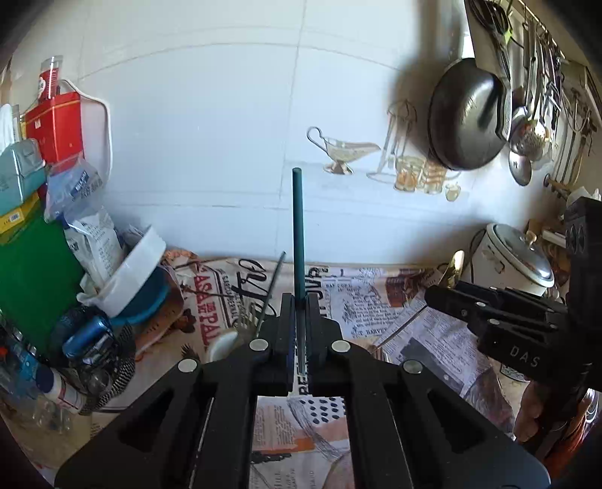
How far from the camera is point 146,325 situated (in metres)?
0.34

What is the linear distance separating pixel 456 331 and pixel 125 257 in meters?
0.73

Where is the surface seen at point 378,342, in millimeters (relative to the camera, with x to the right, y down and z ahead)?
(153, 199, 412)

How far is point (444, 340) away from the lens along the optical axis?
418 millimetres

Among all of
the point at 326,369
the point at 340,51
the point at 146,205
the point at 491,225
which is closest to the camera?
the point at 326,369

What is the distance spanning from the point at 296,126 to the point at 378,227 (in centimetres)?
27.1

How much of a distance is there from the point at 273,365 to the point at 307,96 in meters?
0.37

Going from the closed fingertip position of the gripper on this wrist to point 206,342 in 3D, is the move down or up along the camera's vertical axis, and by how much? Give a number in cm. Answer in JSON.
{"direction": "down", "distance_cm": 14.5}

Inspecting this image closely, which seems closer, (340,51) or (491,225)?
(340,51)

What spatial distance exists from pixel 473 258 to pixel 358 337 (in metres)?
0.37

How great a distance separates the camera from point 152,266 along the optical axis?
0.31 m

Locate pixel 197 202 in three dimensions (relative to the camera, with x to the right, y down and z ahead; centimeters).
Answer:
(-19.6, -7.6, 40.2)

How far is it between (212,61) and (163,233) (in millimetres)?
349

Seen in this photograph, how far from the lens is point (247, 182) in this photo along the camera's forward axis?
0.39m

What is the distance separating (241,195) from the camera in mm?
407

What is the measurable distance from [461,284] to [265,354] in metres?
0.18

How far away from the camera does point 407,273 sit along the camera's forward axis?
0.52 m

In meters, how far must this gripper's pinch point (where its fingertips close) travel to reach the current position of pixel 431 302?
0.10

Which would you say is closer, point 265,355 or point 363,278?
point 265,355

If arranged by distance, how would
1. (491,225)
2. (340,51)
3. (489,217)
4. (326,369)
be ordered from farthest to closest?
(489,217)
(491,225)
(340,51)
(326,369)

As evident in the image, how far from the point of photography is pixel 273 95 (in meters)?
0.31

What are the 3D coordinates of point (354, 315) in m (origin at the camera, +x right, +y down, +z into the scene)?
(0.111, 0.153, 0.462)

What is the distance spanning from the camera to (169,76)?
25.8 cm

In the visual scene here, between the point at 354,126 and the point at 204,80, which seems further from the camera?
the point at 354,126

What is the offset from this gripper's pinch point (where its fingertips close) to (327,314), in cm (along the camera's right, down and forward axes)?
(5.4, 11.3, 32.7)

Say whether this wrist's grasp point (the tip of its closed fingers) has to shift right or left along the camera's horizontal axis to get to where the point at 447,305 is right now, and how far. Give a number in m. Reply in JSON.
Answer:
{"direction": "right", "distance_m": 0.105}

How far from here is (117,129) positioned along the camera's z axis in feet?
0.94
